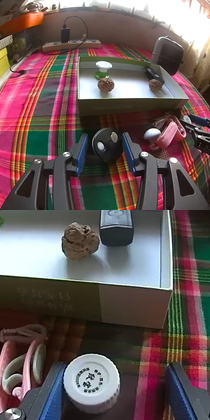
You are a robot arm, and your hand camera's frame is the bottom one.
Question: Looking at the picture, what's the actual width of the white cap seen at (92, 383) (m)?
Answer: 0.027

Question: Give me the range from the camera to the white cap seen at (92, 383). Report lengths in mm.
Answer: 106

